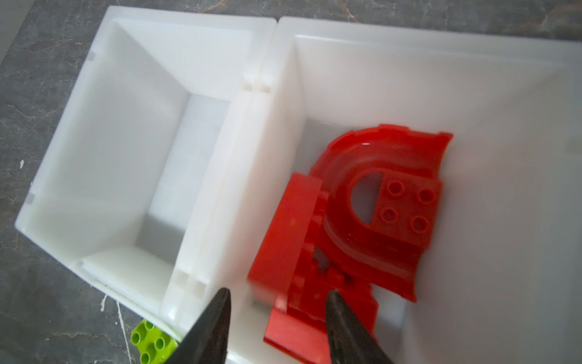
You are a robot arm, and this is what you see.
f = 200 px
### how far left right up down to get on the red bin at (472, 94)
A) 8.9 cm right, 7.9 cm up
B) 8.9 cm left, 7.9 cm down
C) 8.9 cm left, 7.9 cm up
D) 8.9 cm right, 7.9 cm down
A

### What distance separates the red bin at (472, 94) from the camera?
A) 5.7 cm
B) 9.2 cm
B

